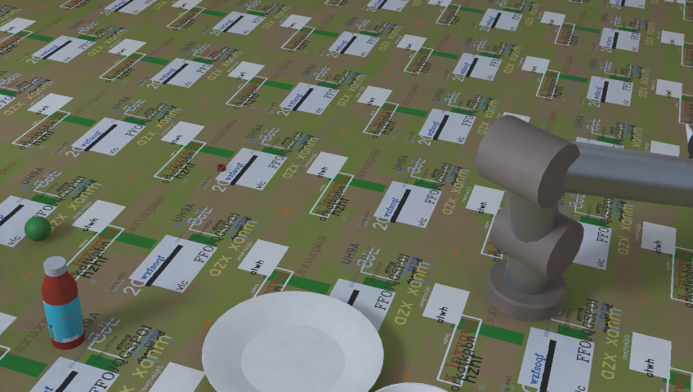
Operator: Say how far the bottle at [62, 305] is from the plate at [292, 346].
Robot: 0.34 metres
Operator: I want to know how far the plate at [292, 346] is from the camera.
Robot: 1.30 metres
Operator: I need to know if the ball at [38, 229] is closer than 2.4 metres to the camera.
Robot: Yep
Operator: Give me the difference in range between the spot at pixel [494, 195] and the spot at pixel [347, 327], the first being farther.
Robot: 0.34 metres
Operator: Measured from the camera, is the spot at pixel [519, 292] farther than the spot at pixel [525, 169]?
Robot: Yep
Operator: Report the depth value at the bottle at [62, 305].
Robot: 1.23 metres
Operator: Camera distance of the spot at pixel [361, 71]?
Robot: 2.08 metres
